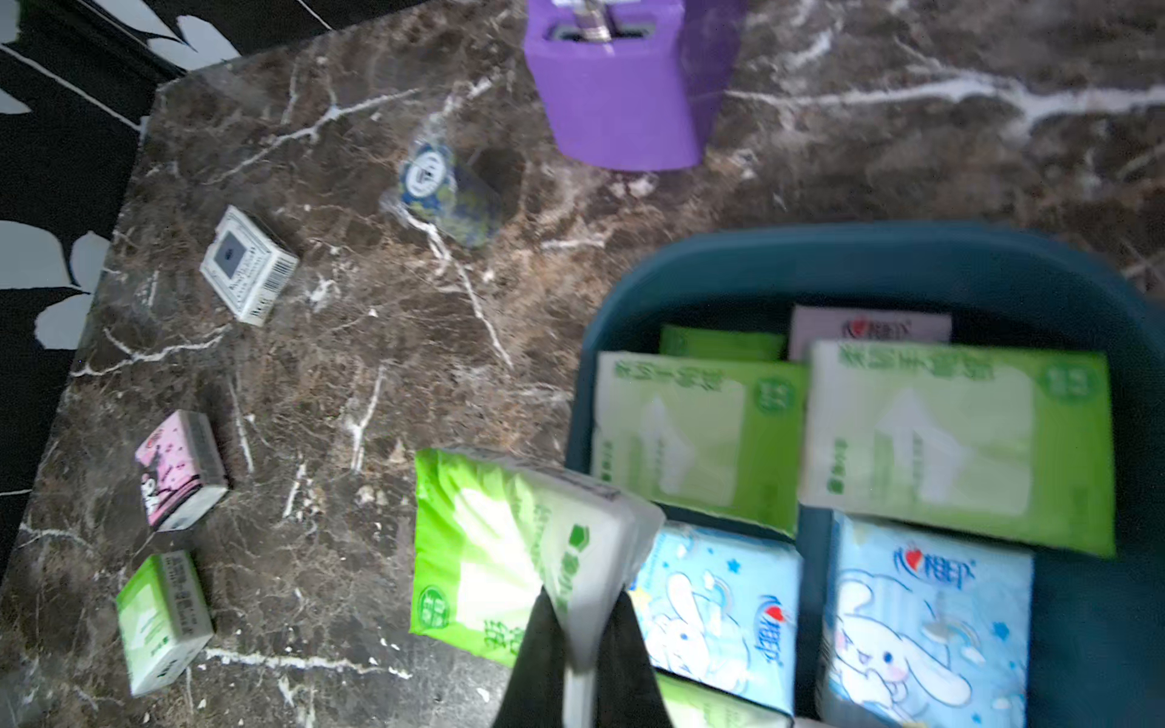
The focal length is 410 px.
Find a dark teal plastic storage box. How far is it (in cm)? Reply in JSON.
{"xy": [1025, 292], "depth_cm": 12.5}
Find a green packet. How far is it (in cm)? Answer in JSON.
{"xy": [965, 438], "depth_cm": 11.6}
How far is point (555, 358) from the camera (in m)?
0.241
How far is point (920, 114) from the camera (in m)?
0.192
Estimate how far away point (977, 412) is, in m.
0.117
